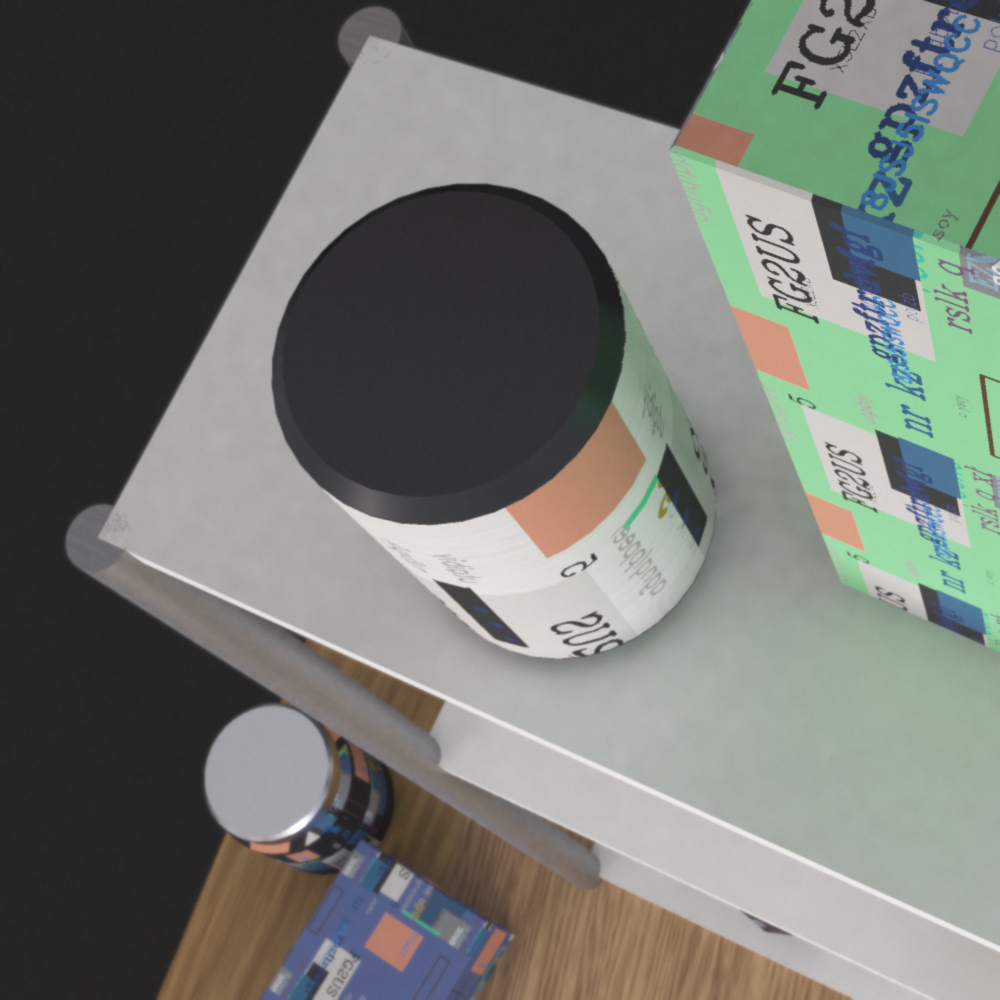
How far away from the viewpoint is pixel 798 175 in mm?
266

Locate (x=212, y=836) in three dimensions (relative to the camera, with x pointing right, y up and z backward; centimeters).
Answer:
(-26.7, -31.2, -181.2)

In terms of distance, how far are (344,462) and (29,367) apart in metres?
1.731

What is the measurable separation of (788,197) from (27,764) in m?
1.723

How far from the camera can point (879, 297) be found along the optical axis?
0.285m

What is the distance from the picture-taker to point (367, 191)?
0.535 meters

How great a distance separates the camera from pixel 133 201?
2.081 m

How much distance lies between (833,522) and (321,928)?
655 mm

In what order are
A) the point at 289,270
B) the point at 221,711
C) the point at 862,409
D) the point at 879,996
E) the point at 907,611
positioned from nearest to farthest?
the point at 862,409 < the point at 907,611 < the point at 289,270 < the point at 879,996 < the point at 221,711

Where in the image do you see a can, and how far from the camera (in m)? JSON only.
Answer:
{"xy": [497, 418], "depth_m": 0.377}

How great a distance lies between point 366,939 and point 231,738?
0.124m

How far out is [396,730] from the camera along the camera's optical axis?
2.358 feet

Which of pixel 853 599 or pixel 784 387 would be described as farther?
pixel 853 599

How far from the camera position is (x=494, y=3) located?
2.037m

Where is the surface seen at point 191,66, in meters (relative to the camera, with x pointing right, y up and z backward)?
(-0.335, 0.471, -2.120)

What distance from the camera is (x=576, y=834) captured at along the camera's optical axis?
1.036 metres

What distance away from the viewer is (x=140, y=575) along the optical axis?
53.1 cm

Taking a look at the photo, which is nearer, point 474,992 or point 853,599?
point 853,599
